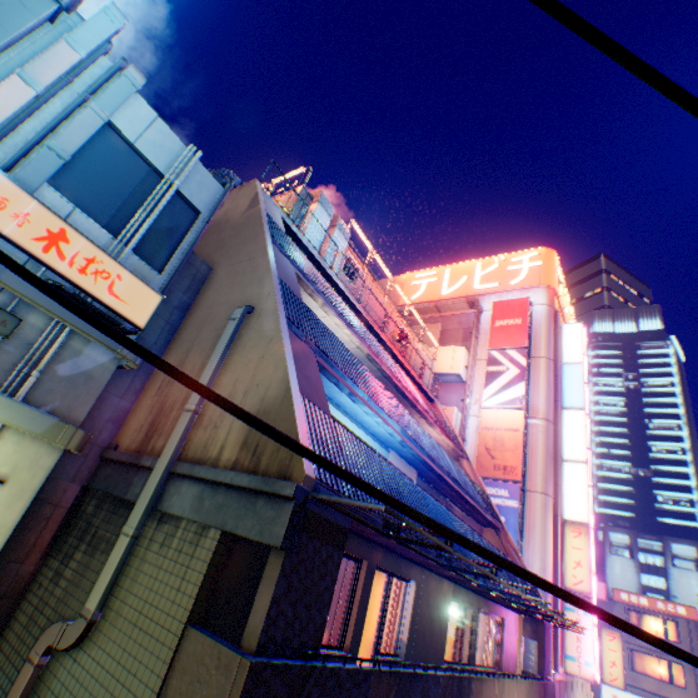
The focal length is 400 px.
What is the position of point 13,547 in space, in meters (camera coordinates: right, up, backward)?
(-5.97, -3.51, -7.10)

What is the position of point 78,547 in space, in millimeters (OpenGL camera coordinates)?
(-4841, -3525, -7172)

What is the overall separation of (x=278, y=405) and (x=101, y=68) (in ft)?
20.5

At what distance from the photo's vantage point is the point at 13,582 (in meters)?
7.08

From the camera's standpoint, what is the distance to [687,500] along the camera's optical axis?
6185 cm

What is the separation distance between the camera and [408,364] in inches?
943

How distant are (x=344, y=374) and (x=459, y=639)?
1015 cm

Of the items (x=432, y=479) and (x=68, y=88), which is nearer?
(x=68, y=88)

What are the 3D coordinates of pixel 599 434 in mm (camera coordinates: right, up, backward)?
(43755, -14802, -72252)

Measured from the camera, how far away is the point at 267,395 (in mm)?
6743

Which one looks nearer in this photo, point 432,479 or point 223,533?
point 223,533

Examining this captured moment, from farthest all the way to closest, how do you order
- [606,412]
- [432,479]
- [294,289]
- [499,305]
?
[606,412] > [499,305] > [432,479] > [294,289]

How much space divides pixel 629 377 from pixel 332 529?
85.7 metres

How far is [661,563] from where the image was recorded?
59.8 m

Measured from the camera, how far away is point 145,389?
29.8ft

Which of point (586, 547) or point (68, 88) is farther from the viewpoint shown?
point (586, 547)

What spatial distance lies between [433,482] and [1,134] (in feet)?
51.4

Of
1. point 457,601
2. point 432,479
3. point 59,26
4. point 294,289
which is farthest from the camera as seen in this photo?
point 432,479

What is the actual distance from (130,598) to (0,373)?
3.64 meters

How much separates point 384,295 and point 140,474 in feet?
54.8

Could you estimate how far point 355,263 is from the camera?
780 inches

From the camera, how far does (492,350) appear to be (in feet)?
94.9

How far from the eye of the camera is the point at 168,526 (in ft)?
20.6
